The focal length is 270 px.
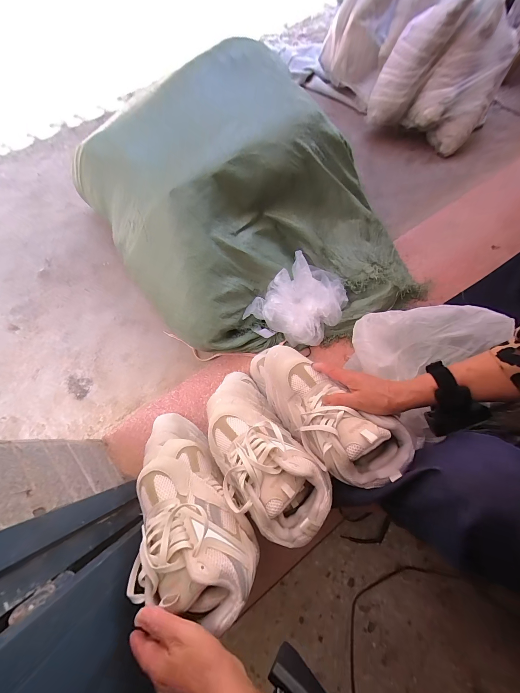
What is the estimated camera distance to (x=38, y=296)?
2.714ft

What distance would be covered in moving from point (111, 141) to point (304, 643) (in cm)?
119.3

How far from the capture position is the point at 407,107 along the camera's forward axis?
1.023 m

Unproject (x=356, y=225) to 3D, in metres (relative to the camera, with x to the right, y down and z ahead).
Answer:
(0.270, -0.341, 0.747)

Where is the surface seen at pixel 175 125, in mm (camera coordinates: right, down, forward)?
(-191, -502, 604)

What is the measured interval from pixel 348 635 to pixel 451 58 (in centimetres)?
171.1

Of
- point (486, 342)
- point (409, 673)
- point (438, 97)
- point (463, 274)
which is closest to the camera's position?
point (486, 342)

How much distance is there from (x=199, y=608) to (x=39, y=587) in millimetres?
174

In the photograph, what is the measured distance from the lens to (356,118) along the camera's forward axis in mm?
1230

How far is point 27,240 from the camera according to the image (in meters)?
0.915

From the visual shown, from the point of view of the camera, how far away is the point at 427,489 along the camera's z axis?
251 millimetres

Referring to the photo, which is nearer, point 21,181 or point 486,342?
point 486,342

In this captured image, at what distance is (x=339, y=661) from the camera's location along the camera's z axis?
537 millimetres

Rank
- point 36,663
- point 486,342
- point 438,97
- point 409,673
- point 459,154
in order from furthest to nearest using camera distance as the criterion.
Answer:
point 459,154, point 438,97, point 409,673, point 486,342, point 36,663

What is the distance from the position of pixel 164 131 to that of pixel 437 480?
0.821 m

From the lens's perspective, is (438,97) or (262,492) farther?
(438,97)

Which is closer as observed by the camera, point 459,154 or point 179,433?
point 179,433

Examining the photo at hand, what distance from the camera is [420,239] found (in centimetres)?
89.4

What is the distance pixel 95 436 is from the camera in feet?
2.171

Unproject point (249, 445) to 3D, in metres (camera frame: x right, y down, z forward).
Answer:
(-0.016, 0.146, 0.393)

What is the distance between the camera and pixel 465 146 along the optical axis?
1.082m

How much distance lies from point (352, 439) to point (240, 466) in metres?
0.158

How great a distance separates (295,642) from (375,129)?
1.647 m
